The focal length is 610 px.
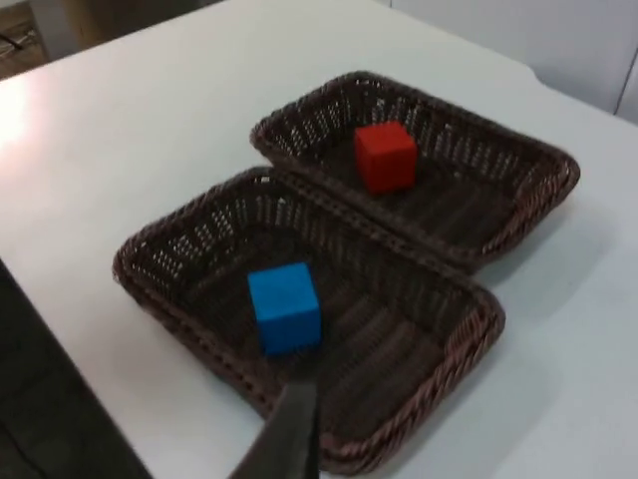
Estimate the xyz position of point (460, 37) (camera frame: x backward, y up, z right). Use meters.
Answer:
(-0.904, 0.324, 0.210)

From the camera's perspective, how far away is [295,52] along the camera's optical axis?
34.94 inches

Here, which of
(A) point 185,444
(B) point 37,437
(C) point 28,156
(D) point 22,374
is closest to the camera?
(A) point 185,444

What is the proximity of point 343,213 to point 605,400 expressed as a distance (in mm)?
257

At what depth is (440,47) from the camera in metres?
0.886

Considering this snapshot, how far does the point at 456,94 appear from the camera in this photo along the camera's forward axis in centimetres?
79.3

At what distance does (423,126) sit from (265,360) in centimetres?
32.7

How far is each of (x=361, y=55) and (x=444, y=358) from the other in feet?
1.776

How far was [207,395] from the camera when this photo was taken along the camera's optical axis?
0.481 m

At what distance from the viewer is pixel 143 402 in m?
0.478

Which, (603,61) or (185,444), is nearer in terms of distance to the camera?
(185,444)

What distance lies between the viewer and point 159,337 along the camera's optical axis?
523mm

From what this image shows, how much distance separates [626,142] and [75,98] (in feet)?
2.258

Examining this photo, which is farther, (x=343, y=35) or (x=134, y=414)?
(x=343, y=35)

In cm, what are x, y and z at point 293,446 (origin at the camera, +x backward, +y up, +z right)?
(-8.5, -2.7, -0.3)

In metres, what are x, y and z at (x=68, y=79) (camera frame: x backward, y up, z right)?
(-0.845, 0.244, -0.344)

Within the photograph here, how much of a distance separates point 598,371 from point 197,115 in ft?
1.783

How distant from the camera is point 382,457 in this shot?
1.243 ft

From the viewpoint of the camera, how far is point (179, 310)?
0.483m

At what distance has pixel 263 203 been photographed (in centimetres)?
59.1

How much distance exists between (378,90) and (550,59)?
27.6 centimetres

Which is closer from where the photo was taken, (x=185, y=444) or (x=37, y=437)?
(x=185, y=444)

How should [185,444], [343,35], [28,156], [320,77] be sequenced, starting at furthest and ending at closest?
[343,35] → [320,77] → [28,156] → [185,444]
